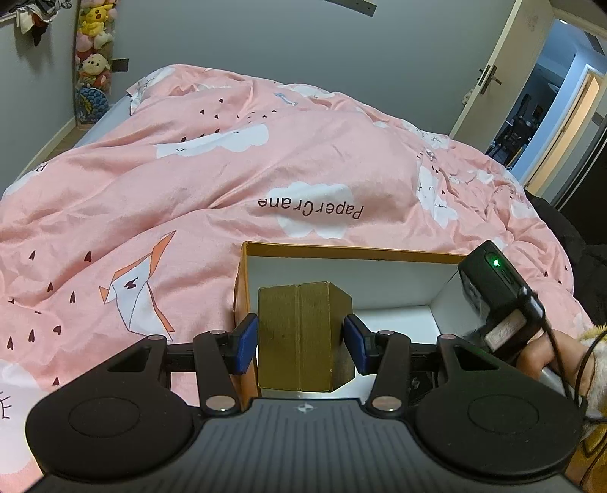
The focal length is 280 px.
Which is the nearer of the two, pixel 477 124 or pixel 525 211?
pixel 525 211

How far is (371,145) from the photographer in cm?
50.4

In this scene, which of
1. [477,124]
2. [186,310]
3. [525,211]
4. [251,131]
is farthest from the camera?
[477,124]

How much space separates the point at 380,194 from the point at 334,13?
5.233 feet

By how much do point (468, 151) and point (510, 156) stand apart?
348.5cm

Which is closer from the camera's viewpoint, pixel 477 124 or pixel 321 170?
pixel 321 170

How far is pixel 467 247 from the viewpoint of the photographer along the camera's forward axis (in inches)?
21.55

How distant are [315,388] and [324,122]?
20.97 inches

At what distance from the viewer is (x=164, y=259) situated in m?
0.289

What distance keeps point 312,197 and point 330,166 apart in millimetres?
76

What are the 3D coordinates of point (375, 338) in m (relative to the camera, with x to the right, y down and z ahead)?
(0.029, 0.034, 0.111)

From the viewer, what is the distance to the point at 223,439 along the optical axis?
0.049 metres

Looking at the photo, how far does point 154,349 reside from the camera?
80 mm

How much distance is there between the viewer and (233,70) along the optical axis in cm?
147.2

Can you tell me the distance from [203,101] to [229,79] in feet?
0.843

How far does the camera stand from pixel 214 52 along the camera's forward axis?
1355 millimetres

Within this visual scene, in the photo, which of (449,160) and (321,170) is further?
(449,160)

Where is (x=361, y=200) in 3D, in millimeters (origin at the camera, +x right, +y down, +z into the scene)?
(94, -88, 455)

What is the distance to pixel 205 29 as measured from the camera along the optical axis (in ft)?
4.009

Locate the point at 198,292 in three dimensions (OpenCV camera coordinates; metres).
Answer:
(-0.116, 0.042, 0.293)

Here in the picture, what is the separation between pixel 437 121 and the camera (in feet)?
5.862

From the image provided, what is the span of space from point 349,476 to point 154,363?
0.063m

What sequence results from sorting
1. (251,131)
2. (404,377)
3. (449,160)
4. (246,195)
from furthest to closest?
(449,160) → (251,131) → (246,195) → (404,377)
